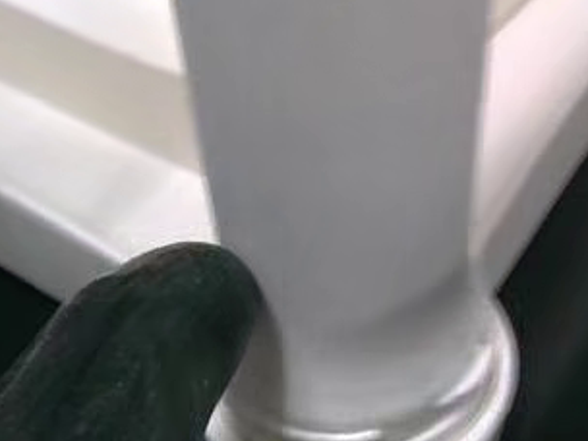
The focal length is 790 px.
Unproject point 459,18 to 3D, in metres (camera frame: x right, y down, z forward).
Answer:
(0.017, -0.021, 0.080)

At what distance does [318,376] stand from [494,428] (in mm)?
29

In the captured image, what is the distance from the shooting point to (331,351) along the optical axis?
0.342ft

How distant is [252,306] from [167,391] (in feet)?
0.059

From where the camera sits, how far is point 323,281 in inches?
3.82

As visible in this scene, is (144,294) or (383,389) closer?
(144,294)

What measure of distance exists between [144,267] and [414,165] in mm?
31

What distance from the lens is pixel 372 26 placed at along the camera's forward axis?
0.251 ft

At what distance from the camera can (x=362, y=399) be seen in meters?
0.108

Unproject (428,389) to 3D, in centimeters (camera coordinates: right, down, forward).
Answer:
(1.9, 2.4, 11.0)

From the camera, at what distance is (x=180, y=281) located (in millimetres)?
84

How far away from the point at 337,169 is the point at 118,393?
0.109ft

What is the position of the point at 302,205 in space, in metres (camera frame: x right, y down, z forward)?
(0.001, -0.002, 0.090)

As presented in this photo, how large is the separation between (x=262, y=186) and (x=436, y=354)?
0.038 meters

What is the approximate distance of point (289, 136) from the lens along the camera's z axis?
0.277 ft

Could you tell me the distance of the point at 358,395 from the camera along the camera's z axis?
0.354ft

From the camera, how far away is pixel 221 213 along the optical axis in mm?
97

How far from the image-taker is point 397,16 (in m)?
0.076

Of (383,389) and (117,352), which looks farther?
(383,389)

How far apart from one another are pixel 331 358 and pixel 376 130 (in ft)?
0.116
